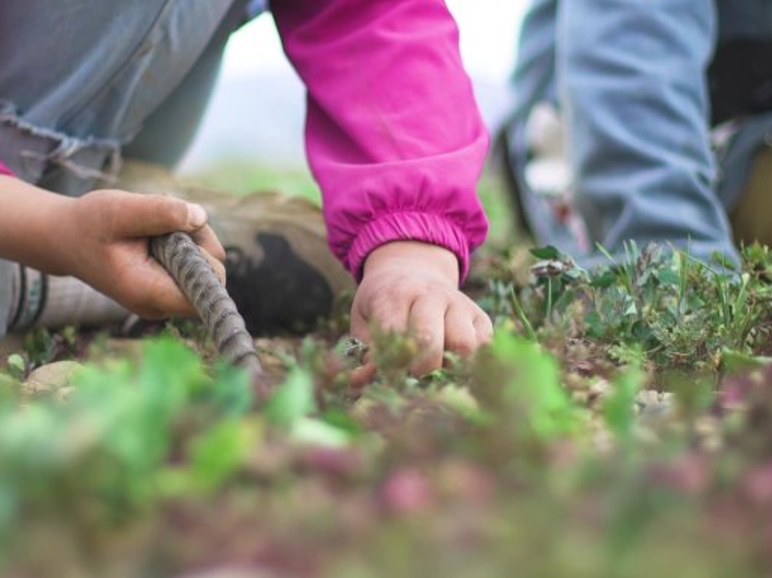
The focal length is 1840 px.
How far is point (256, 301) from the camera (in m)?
1.277
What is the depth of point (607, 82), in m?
1.423
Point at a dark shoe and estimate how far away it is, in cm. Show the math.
Location: (264, 250)
Opposite edges: (128, 160), (333, 307)
Apparent size = √((333 − 128)² + (307 − 160)²) = 252 px
Actual size ≈ 17.9 cm
Distance = focal length × actual size ÷ apparent size = 1840 × 17.9 ÷ 252 = 130.7 cm
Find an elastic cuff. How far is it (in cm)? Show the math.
Location: (410, 232)
Opposite edges: (352, 243), (464, 237)
Apparent size = √((464 − 352)² + (243 − 237)²) = 112 px
Actual size ≈ 6.7 cm
Distance = focal length × actual size ÷ apparent size = 1840 × 6.7 ÷ 112 = 110.1 cm
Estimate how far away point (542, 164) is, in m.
1.695
